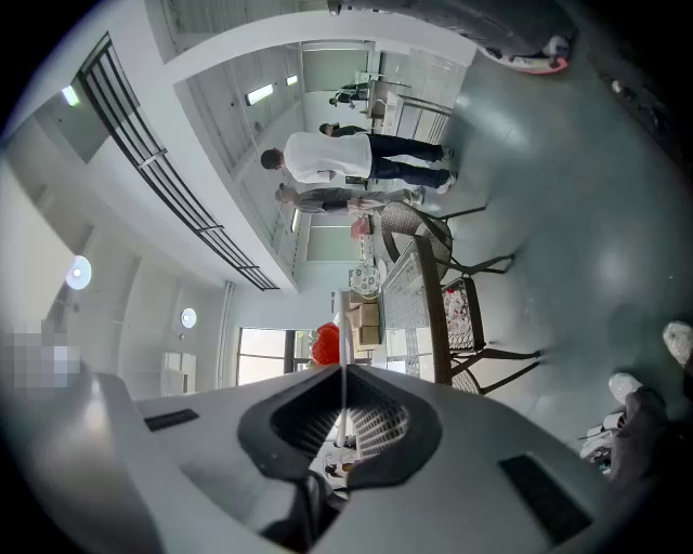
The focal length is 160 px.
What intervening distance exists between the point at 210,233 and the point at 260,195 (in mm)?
1126

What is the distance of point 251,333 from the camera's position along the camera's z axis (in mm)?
4450

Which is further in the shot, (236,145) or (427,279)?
(236,145)

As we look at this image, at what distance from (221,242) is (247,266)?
0.940m

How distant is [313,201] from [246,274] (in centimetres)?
314.8

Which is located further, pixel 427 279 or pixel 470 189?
pixel 470 189

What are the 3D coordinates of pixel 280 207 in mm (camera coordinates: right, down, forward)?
(-1568, -1720, 3535)

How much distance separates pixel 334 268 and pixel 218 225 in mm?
3277

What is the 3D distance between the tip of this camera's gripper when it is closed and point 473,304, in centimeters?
75.7

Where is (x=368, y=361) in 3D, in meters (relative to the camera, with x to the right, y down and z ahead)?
(0.579, 2.246, 4.207)

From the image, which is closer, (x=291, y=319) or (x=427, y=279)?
(x=427, y=279)

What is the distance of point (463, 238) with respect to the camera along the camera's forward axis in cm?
101.7

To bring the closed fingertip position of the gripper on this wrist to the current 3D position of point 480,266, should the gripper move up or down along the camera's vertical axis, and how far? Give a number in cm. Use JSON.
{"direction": "up", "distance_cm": 11.3}

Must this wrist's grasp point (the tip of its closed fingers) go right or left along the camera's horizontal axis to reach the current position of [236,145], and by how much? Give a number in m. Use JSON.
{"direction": "left", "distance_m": 1.608}

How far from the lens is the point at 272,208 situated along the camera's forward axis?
3.208 meters

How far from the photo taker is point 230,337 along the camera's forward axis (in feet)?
13.333

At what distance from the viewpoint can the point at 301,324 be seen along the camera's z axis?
432.1 centimetres

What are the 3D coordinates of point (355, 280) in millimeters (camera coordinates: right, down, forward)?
(101, 10, 2015)

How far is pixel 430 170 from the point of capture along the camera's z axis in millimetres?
1044

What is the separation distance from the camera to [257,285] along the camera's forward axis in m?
4.355

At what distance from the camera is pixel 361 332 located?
11.135 ft

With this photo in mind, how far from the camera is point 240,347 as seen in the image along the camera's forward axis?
4.275 m

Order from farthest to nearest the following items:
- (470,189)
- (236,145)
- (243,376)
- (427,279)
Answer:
(243,376)
(236,145)
(470,189)
(427,279)

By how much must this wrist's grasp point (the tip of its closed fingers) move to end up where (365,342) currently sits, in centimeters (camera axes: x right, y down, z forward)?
(38.5, 126.7, 322.3)

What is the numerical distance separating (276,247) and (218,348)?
3265 mm

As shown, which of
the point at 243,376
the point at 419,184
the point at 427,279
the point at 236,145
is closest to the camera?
the point at 427,279

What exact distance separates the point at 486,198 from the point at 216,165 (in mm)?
2369
